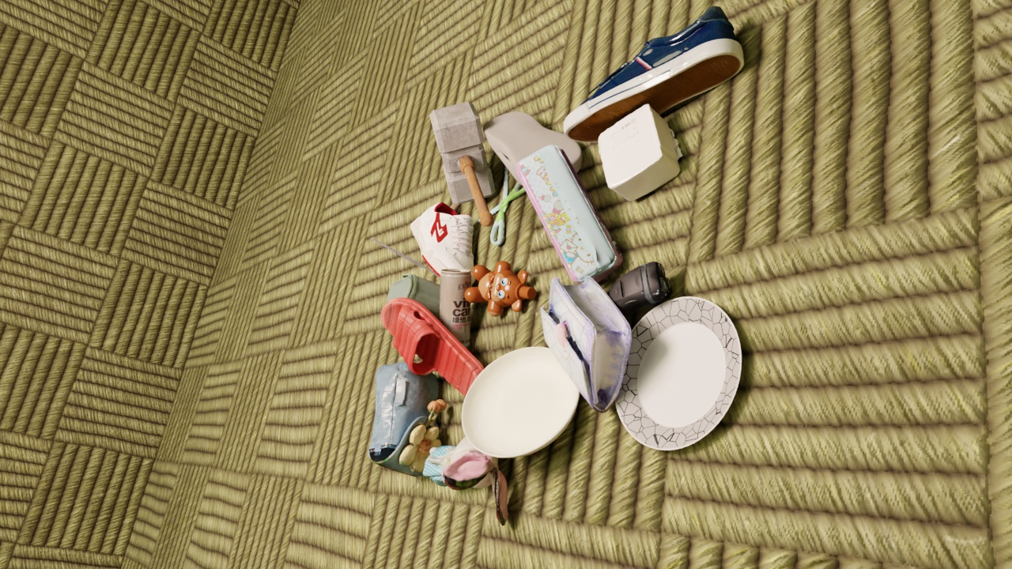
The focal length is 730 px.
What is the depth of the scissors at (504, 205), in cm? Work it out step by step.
Opposite edges: (516, 181), (491, 242)
Actual size across the line of sight ≈ 12.1 cm
Size in pixels = √((516 - 491)² + (242 - 181)²) = 66 px
Depth = focal length × actual size / size in pixels = 730 × 12.1 / 66 = 133.8 cm
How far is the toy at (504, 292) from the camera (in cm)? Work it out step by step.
Opposite edges: (464, 293), (536, 293)
Actual size across the line of sight ≈ 12.0 cm
Size in pixels = 536 - 464 = 72 px
Depth = focal length × actual size / size in pixels = 730 × 12.0 / 72 = 121.7 cm
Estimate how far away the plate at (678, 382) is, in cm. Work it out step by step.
Opposite edges: (679, 297), (678, 449)
Actual size across the line of sight ≈ 18.4 cm
Size in pixels = √((679 - 678)² + (449 - 297)²) = 152 px
Depth = focal length × actual size / size in pixels = 730 × 18.4 / 152 = 88.4 cm
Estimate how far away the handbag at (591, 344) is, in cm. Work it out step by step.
Opposite edges: (551, 281), (621, 384)
Actual size across the line of sight ≈ 16.5 cm
Size in pixels = √((621 - 551)² + (384 - 281)²) = 125 px
Depth = focal length × actual size / size in pixels = 730 × 16.5 / 125 = 96.4 cm
